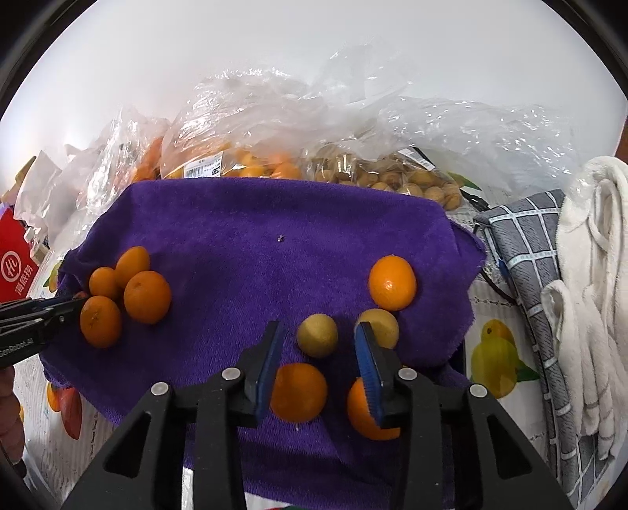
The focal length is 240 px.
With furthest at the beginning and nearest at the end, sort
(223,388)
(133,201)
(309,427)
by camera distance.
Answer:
(133,201) > (309,427) > (223,388)

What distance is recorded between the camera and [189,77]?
21.8 cm

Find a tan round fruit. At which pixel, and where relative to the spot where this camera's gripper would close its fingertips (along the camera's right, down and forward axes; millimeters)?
(317, 334), offset (-2, 1, 0)

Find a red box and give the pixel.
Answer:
(16, 259)

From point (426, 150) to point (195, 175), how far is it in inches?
9.71

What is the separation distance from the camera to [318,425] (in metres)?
0.115

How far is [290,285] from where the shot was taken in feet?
0.556

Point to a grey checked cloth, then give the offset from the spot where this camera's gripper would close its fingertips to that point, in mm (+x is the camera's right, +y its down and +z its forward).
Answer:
(522, 251), offset (167, -49, 17)

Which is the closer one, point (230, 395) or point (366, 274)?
point (230, 395)

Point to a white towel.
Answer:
(593, 275)

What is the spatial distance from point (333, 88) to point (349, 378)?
240mm

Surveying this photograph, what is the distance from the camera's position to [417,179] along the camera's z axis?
0.682 ft

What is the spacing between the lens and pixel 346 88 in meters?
0.180

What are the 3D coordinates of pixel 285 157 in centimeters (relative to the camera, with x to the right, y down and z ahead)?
(-3.4, -11.2, 22.9)

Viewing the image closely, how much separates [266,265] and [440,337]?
130mm

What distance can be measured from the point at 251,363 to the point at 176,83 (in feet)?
1.235

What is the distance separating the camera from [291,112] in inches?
8.19

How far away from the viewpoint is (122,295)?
0.156 metres

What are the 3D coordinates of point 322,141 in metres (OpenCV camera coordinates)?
(0.004, -0.122, 0.212)

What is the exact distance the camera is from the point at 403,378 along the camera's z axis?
0.072m

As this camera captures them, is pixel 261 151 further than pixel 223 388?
Yes
